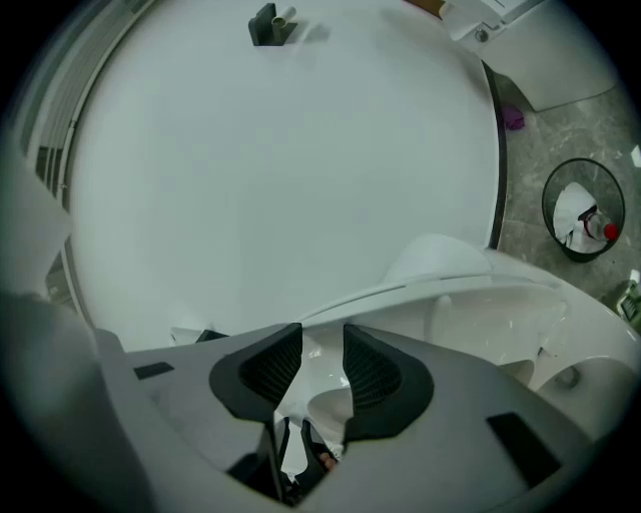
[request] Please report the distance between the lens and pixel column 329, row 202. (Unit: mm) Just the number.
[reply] 367
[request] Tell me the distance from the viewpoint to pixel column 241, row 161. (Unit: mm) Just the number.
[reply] 327
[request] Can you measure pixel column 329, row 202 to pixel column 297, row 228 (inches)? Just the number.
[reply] 4.0
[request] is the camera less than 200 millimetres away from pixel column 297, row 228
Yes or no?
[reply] No
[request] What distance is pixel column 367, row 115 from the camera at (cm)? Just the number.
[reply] 32.0
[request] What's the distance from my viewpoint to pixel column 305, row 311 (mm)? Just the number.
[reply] 428
